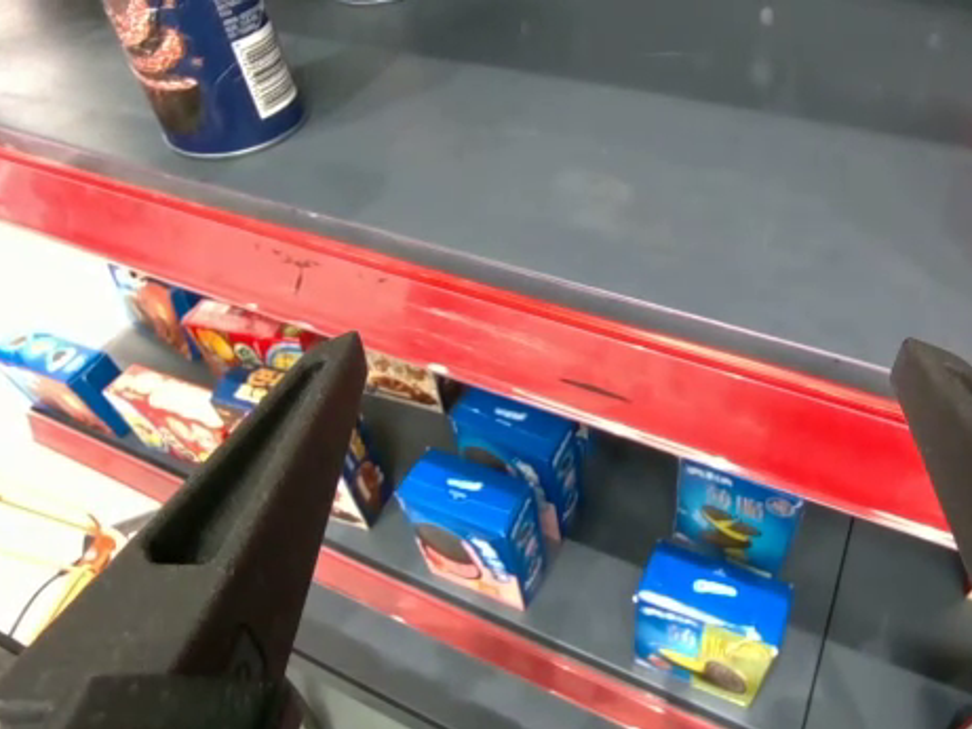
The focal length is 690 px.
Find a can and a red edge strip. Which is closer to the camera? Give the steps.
Can: pixel (201, 43), depth ≈ 28.6 cm
Red edge strip: pixel (469, 633), depth ≈ 63.9 cm
Comparison: 28.6 < 63.9
Closer to the camera: can
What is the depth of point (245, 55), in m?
0.30
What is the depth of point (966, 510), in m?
0.10
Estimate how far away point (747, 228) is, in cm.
26.7
